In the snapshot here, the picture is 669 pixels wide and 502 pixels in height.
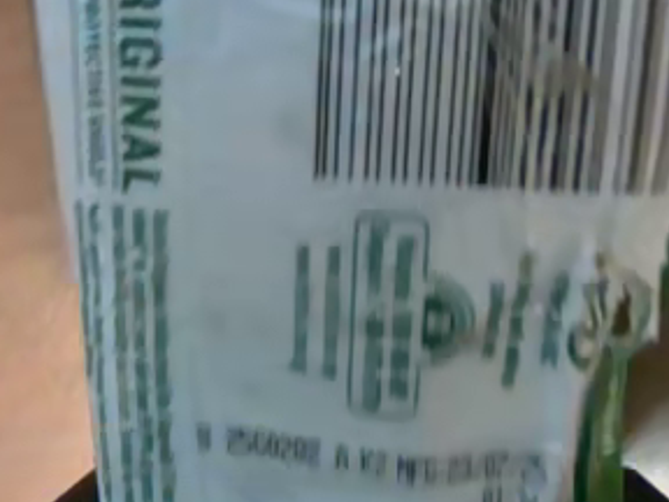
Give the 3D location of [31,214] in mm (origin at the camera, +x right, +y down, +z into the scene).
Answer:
(-40, -5, 101)

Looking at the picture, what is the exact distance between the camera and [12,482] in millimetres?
126

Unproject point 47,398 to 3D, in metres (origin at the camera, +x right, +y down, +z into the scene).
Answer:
(-0.043, 0.022, 0.116)

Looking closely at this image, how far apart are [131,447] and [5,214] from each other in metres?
0.05

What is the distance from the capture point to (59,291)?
106 millimetres

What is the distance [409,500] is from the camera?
6.6 cm

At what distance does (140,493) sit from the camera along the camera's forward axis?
67 millimetres

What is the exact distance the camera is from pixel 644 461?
0.10 metres

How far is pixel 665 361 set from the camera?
0.09 metres

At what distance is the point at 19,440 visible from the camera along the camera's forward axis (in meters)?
0.12

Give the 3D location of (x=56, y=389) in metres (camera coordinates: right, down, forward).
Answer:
(-0.041, 0.021, 0.115)

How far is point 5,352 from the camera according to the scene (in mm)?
114

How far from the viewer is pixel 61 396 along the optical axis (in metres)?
0.12
